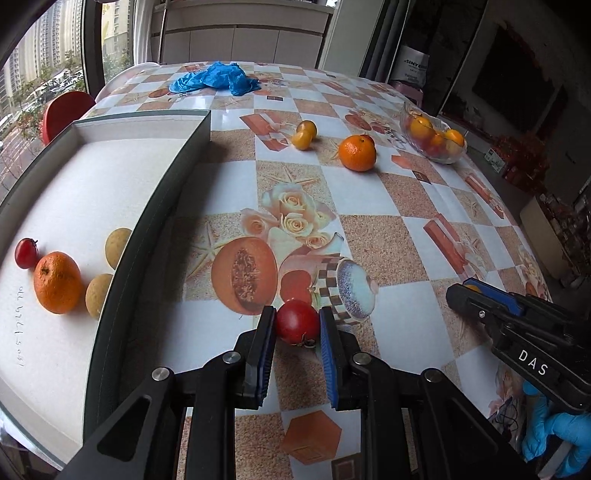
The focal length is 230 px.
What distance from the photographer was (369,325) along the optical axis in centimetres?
13.5

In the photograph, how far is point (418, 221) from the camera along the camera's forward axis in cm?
20.5

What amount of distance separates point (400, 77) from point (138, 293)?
1910 mm

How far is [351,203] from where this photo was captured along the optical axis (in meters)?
0.200

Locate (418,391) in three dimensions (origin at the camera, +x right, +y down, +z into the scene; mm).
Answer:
(42, 51, 60)

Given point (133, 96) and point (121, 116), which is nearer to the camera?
point (121, 116)

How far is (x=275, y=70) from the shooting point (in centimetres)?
46.1

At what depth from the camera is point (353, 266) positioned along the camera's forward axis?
0.160 m

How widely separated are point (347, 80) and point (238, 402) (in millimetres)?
682

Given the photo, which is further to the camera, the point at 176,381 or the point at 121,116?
the point at 121,116

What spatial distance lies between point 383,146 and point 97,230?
13.24 inches

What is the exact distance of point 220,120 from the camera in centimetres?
25.6

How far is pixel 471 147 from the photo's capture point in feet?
7.080

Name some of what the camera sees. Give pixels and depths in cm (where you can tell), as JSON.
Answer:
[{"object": "white tray", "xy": [151, 207], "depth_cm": 12.1}, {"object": "small red tomato", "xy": [26, 253]}, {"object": "red chair", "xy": [64, 112]}]

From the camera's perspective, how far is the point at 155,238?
0.136 metres

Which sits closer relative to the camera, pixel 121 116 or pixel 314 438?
pixel 314 438

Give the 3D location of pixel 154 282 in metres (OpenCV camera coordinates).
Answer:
(-0.088, 0.025, 0.125)

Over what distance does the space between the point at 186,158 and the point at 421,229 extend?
21.6 centimetres
